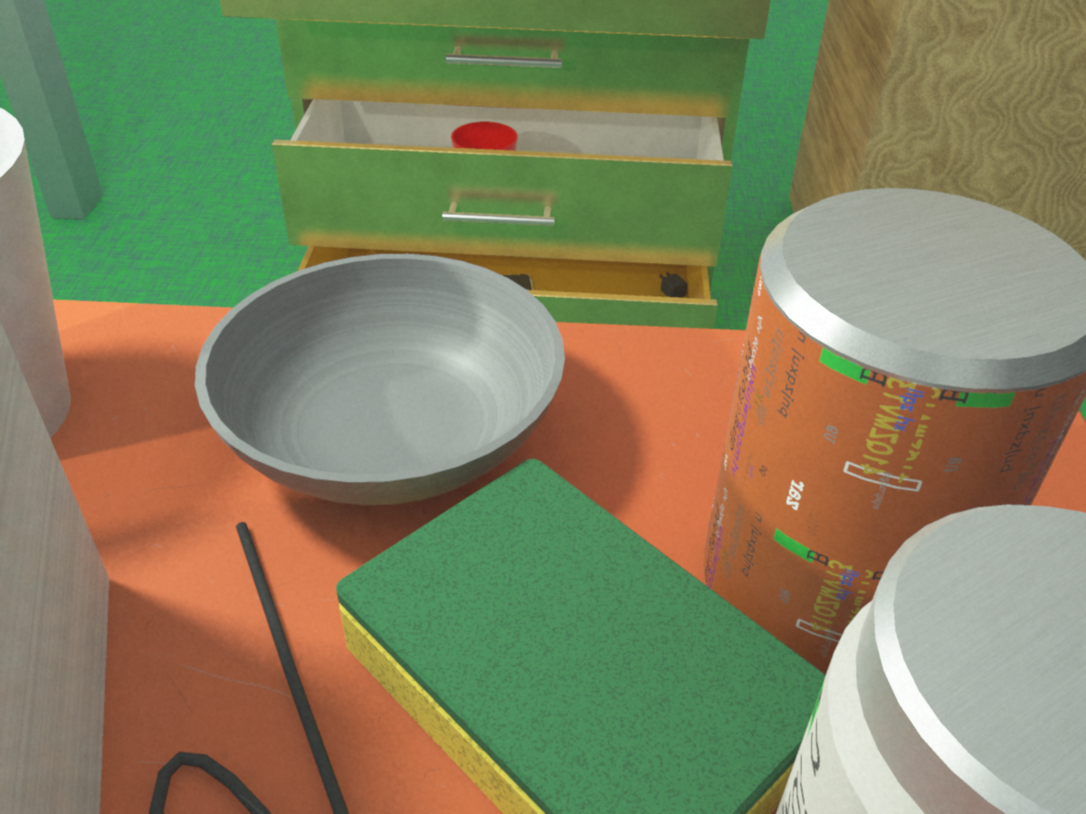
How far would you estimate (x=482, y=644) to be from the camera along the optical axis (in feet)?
0.78

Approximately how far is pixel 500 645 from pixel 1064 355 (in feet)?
0.45

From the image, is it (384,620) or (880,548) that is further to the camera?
(384,620)

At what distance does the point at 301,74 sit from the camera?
127.6cm

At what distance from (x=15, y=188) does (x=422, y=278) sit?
13.0cm

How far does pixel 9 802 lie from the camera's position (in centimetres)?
17.6

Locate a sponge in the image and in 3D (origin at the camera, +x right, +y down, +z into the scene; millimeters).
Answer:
(576, 660), at (8, 60, 234)

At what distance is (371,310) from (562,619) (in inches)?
6.12

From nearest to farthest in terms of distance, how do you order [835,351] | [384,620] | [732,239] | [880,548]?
1. [835,351]
2. [880,548]
3. [384,620]
4. [732,239]

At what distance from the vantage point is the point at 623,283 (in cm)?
157.9

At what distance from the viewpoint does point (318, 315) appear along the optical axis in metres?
0.35

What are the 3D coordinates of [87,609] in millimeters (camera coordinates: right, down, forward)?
(-116, 52, 253)

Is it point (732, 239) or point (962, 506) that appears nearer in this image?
point (962, 506)

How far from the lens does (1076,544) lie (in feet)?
0.46

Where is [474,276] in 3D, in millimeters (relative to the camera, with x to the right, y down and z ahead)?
(-24, -46, 346)

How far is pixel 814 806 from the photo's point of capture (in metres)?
0.15

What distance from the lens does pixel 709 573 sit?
275 mm

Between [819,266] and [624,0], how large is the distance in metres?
0.90
